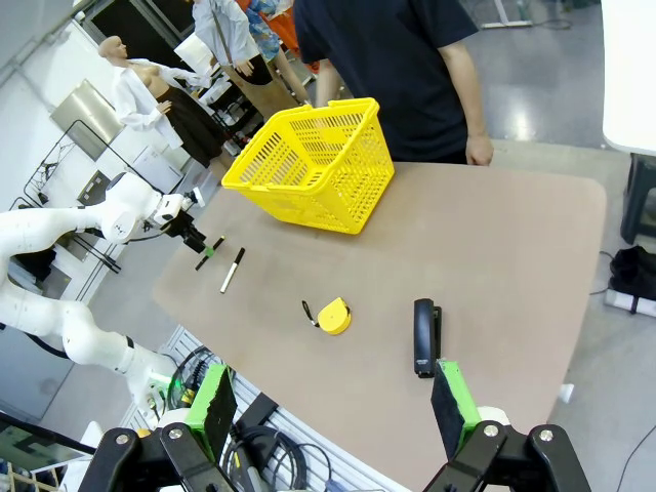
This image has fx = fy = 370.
the black stapler vs the small yellow tape measure nearer - The black stapler.
viewer distance to the yellow lattice basket - 0.688 m.
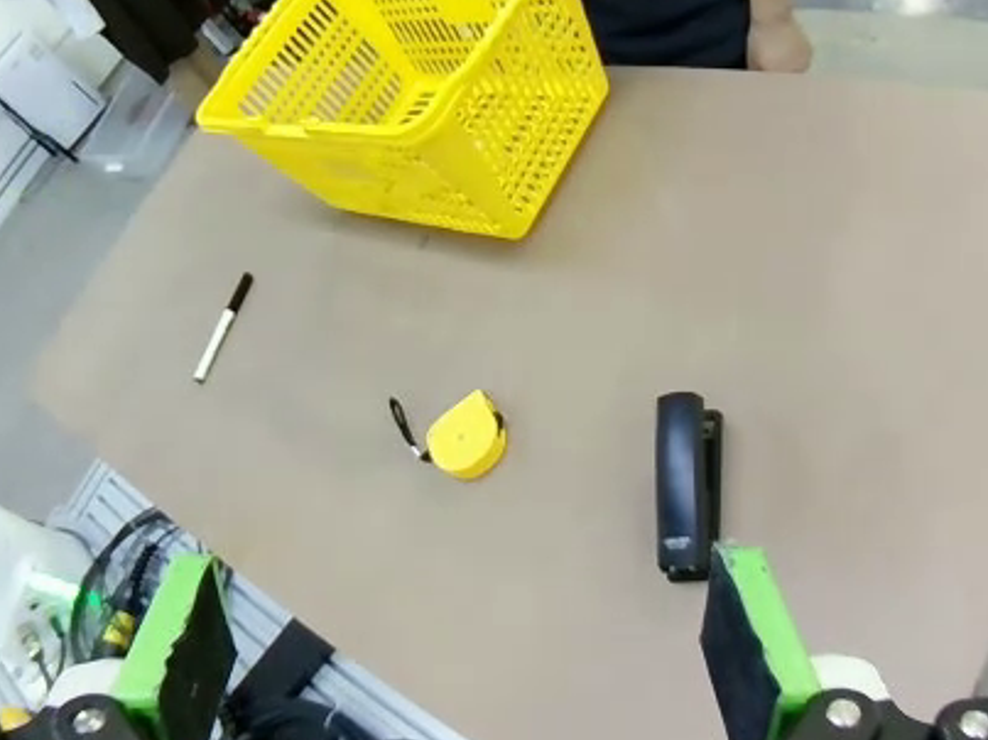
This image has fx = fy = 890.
the yellow basket vs the yellow tape measure nearer - The yellow tape measure.
viewer distance to the black stapler - 0.542 m.
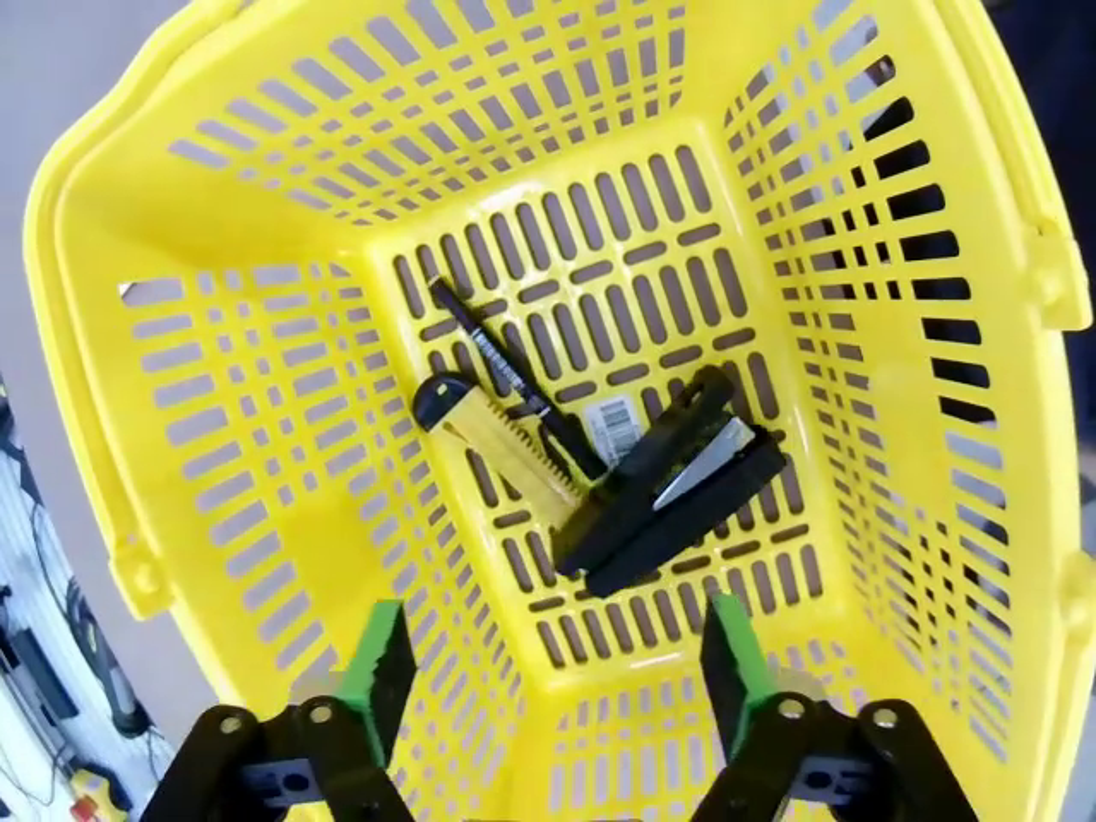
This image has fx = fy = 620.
the black stapler vs the yellow basket nearer - The yellow basket.
